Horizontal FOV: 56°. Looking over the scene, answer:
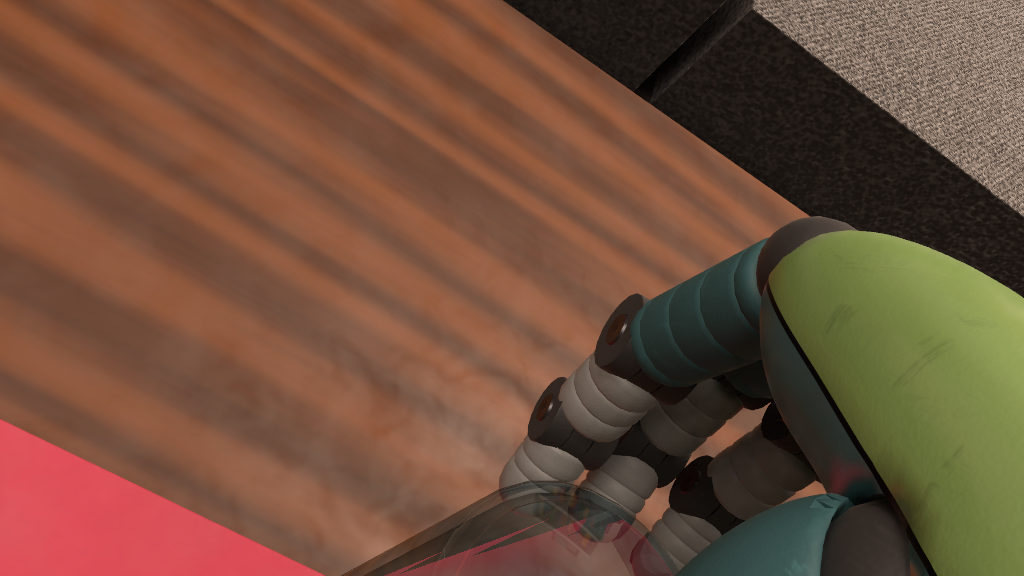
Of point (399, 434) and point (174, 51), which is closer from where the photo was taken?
point (399, 434)

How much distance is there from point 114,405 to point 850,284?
426 millimetres

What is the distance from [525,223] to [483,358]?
116 mm

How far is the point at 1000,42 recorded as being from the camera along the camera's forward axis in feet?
4.997

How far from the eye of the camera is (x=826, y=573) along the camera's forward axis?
0.094 meters

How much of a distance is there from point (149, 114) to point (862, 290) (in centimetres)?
51.2

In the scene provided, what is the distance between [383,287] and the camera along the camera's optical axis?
0.583 metres

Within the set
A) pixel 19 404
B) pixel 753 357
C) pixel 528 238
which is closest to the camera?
pixel 753 357

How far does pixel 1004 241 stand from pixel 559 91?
0.861m

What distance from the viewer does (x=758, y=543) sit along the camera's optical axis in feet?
0.324

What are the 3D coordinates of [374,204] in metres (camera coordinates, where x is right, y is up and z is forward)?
(-0.086, 0.052, 0.608)

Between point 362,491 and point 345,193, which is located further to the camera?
point 345,193

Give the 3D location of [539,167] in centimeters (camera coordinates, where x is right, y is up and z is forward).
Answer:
(2.0, 8.7, 70.3)

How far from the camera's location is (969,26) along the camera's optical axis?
1.486 m

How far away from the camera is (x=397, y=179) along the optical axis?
2.058ft

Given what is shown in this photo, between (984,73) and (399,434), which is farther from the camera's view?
(984,73)

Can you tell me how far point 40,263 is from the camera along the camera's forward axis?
48.1 cm

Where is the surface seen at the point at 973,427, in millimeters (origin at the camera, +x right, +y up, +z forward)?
(43, -13, 91)

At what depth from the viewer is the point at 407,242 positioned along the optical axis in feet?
1.996

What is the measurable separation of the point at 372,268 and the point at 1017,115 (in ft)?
3.955

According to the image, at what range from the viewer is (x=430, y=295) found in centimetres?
59.9

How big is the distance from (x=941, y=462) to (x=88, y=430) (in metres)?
0.441

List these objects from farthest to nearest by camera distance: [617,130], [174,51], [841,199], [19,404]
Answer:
[841,199], [617,130], [174,51], [19,404]
